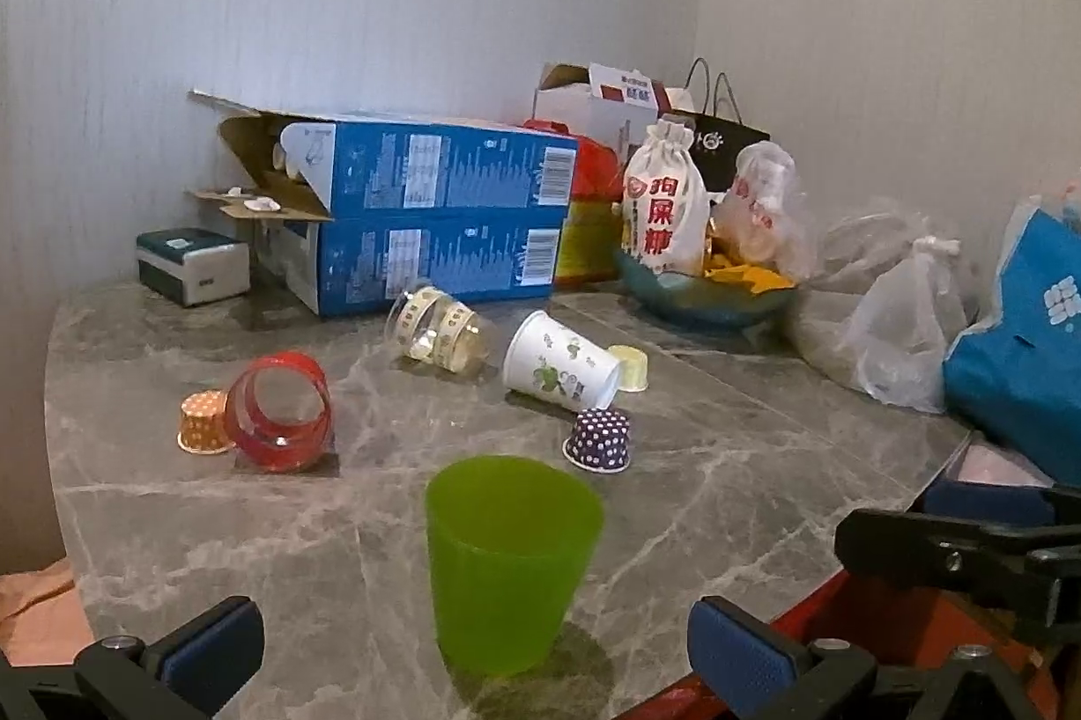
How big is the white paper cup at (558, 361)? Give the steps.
True span ≈ 8.8 cm
Endpoints: (510, 344), (618, 382)
Apparent span = √((618 − 510)² + (382 − 344)²) = 114 px
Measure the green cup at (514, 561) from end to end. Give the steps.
True span ≈ 9.7 cm
Endpoints: (514, 457), (514, 673)
Apparent span = 673 − 457 = 216 px
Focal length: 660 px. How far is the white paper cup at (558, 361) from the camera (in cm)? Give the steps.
Depth = focal length × true span ÷ apparent span = 660 × 8.8 ÷ 114 = 50.9 cm
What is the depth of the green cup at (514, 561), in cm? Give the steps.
Depth = focal length × true span ÷ apparent span = 660 × 9.7 ÷ 216 = 29.6 cm
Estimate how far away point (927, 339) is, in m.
0.607
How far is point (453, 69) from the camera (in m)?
0.838
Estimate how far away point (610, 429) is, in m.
0.441
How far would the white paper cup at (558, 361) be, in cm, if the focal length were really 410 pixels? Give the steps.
Depth = focal length × true span ÷ apparent span = 410 × 8.8 ÷ 114 = 31.6 cm
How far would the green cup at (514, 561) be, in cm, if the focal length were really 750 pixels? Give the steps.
Depth = focal length × true span ÷ apparent span = 750 × 9.7 ÷ 216 = 33.7 cm
